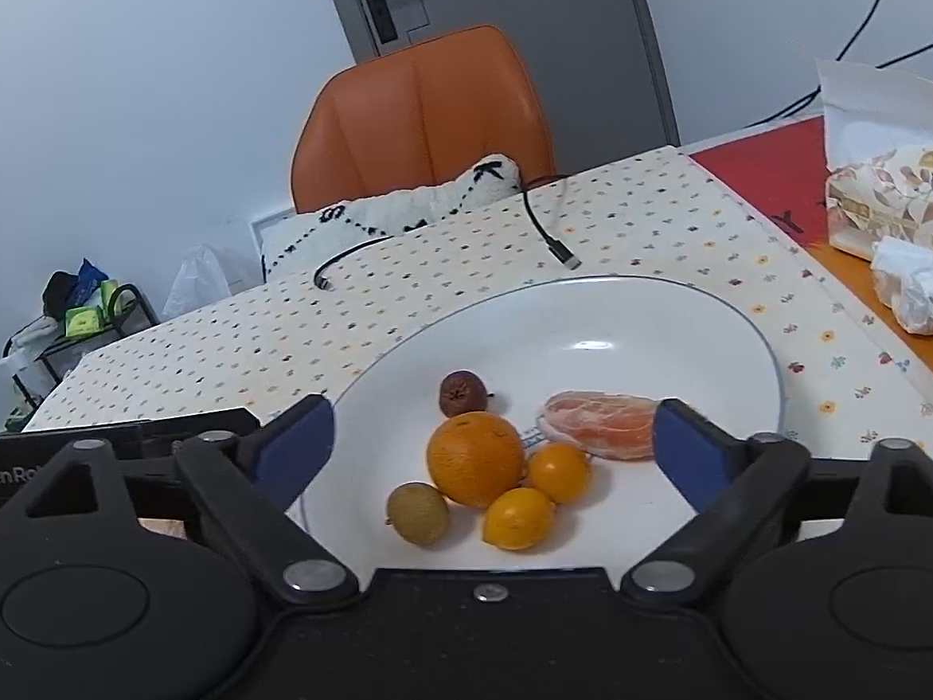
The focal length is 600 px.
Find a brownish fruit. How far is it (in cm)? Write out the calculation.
Location: (462, 393)
Edge pixels: (439, 397), (486, 388)
Size in pixels = √((486 - 439)² + (397 - 388)²) = 48 px
True size ≈ 2.4 cm
Distance from the camera = focal length · true size / size in pixels = 600 · 2.4 / 48 = 30.0 cm
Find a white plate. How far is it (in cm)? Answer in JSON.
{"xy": [630, 335], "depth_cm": 29.6}
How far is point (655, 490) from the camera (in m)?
0.22
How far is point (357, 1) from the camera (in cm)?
157.6
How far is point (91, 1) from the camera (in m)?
1.44
